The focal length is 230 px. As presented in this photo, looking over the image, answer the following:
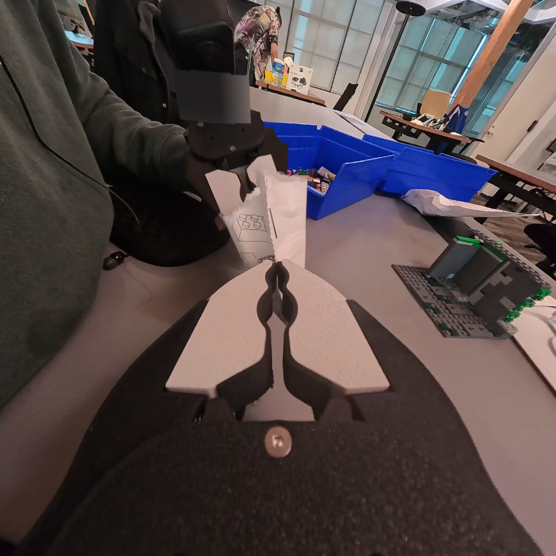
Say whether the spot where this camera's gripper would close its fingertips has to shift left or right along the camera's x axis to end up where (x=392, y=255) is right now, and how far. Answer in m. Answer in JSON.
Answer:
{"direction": "right", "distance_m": 0.187}

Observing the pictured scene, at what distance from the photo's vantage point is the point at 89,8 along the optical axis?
3.00 meters

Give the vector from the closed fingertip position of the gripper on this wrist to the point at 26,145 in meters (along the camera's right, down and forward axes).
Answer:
(-0.166, -0.079, 0.010)

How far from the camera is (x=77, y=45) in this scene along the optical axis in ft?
7.04

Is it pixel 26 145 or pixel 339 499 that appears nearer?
pixel 339 499

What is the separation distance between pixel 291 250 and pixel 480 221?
2.73m

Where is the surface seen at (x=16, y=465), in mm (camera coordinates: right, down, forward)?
(-136, 98, 122)

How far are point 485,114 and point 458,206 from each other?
6315mm

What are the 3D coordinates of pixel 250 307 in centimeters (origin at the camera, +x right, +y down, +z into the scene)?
(-1.1, 1.2, 9.2)

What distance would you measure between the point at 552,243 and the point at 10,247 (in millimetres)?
2524

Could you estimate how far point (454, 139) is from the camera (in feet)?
9.49

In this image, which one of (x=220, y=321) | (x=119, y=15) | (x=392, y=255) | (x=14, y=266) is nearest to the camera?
(x=220, y=321)

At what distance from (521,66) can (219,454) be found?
7252 millimetres

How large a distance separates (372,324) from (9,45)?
28.2 cm

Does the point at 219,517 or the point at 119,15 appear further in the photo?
the point at 119,15

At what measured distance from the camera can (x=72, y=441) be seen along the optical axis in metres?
0.13

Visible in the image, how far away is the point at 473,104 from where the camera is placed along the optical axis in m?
4.70

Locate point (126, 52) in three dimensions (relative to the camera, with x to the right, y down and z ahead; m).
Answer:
(-0.586, -0.869, 0.900)

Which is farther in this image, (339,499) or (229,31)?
(229,31)

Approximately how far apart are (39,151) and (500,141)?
611.6 cm

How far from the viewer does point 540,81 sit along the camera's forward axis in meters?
3.65

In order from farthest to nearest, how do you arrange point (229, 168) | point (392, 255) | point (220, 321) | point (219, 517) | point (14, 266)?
1. point (392, 255)
2. point (229, 168)
3. point (14, 266)
4. point (220, 321)
5. point (219, 517)

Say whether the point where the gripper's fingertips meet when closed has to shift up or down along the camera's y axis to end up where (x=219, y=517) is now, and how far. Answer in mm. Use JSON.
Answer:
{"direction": "down", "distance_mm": 49}

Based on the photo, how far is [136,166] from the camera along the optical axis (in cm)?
30.6

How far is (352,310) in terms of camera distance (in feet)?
0.30

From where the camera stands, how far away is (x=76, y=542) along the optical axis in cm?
3.8

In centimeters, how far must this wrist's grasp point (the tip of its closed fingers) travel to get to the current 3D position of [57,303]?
15.3
